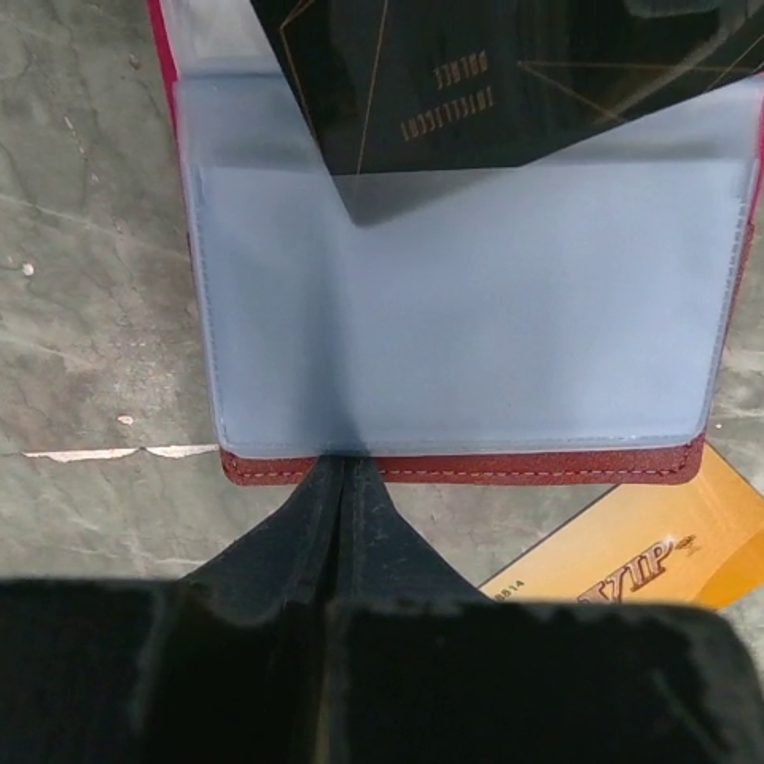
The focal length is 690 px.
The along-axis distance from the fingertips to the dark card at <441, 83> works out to 0.02 m.
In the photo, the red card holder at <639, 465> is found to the right of the gripper.
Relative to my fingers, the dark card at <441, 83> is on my right.
